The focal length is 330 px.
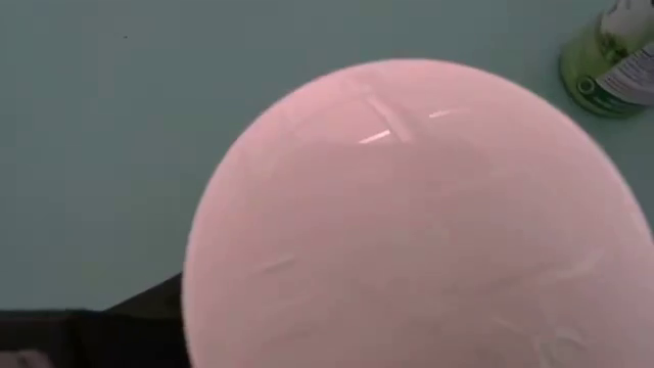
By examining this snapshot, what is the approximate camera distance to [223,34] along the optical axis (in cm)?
17.7

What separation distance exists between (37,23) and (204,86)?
0.344 ft

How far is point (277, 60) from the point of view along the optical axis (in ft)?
0.566

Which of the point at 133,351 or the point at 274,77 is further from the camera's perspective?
the point at 274,77

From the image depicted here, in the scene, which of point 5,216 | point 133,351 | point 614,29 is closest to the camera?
point 133,351

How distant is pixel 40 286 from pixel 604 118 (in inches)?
10.90

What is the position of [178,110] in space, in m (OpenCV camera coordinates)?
(-0.076, -0.038, 0.167)

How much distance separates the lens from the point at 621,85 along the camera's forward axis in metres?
0.143

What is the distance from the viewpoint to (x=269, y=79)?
17.0 cm

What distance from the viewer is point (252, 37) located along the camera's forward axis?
0.176 metres

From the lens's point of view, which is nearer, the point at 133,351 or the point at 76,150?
the point at 133,351

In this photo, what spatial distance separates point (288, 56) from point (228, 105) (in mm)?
41

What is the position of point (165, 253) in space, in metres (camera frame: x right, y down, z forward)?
(-0.075, 0.031, 0.151)

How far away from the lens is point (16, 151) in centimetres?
16.4

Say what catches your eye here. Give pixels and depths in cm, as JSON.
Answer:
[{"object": "white-capped bottle", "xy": [610, 67], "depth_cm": 14.2}]

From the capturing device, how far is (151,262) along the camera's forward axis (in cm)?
15.0

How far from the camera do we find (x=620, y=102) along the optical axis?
0.150 metres

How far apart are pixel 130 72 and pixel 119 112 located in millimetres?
23
